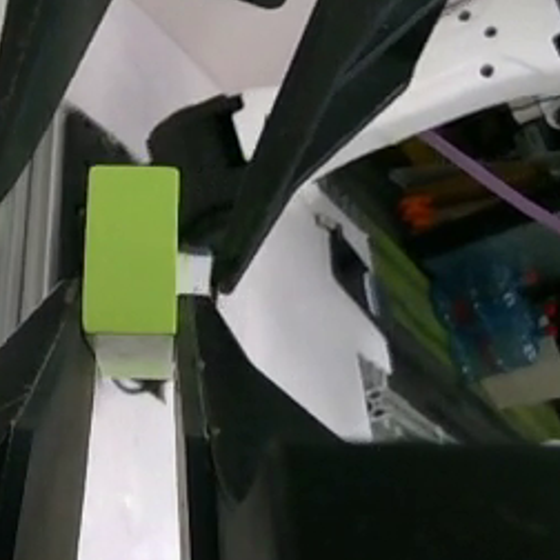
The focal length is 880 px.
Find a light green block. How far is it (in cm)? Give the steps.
Pixel: (130, 267)
Edges: (129, 335), (132, 168)
Size in pixels = √((132 − 129)² + (335 − 168)²) = 167 px
Real size ≈ 2.5 cm
Depth = focal length × real size ÷ size in pixels = 880 × 2.5 ÷ 167 = 13.2 cm
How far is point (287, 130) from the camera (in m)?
0.148
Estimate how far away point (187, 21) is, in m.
0.848
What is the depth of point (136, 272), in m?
0.125
